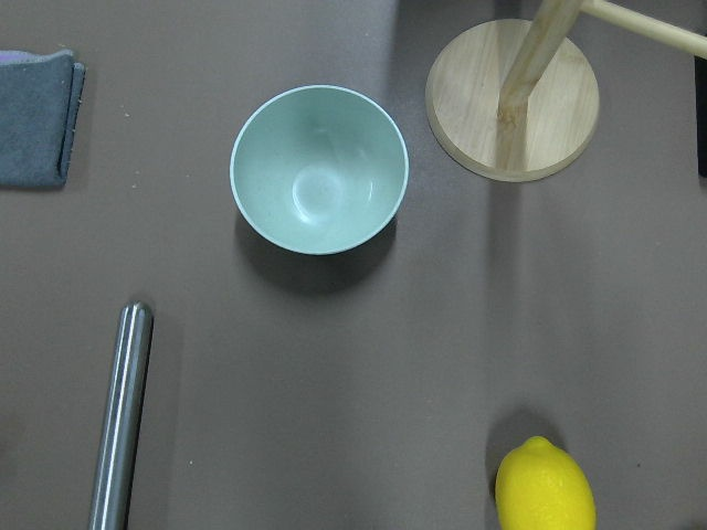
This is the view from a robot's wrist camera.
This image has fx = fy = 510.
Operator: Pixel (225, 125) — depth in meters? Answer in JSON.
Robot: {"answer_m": 0.452}
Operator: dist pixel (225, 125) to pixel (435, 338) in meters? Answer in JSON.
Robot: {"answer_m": 0.259}
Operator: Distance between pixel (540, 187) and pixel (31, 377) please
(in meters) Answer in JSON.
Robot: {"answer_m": 0.448}
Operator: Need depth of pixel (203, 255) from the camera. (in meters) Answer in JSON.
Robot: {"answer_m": 0.428}
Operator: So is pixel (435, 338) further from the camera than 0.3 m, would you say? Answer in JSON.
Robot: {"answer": true}
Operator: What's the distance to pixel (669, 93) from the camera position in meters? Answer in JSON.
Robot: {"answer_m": 0.450}
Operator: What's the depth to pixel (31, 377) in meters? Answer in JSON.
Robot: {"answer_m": 0.411}
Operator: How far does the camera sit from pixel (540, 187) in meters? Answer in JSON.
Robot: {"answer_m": 0.435}
